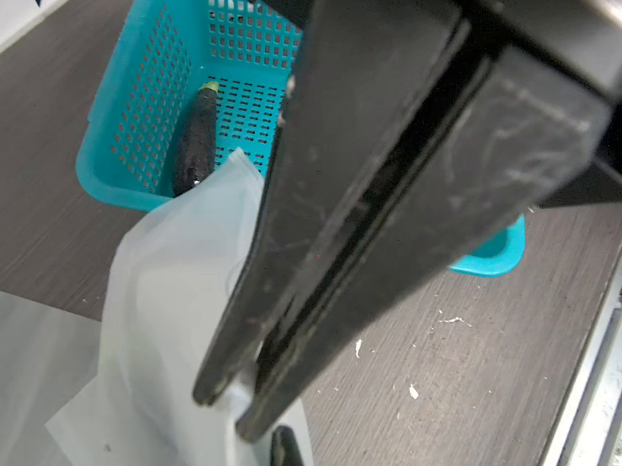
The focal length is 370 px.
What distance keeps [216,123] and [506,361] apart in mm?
374

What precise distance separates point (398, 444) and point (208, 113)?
0.35m

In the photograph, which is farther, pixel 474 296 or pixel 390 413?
pixel 474 296

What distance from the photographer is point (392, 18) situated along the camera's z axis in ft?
0.19

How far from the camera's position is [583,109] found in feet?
0.20

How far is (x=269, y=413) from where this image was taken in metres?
0.08

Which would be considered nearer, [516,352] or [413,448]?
[413,448]

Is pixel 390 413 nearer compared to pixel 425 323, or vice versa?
pixel 390 413

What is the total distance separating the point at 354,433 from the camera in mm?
331

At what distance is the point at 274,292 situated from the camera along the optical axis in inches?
2.80

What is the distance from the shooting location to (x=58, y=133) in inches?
15.15

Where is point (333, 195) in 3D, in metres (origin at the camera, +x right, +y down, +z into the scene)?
(0.004, -0.006, 0.065)

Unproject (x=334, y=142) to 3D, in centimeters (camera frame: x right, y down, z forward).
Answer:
(0.3, -1.4, 6.2)

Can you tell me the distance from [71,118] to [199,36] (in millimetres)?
171

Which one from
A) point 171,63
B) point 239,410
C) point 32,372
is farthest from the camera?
point 171,63

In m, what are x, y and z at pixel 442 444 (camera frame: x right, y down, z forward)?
(0.112, 0.174, 0.340)

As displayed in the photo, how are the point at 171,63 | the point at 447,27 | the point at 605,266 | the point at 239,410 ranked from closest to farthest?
the point at 447,27 < the point at 239,410 < the point at 171,63 < the point at 605,266

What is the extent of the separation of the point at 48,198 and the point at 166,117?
0.487ft

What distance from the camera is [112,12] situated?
455mm

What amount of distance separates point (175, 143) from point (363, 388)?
0.983 feet

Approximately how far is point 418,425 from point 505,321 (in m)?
0.13

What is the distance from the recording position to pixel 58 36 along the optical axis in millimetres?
431

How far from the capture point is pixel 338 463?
1.049 ft
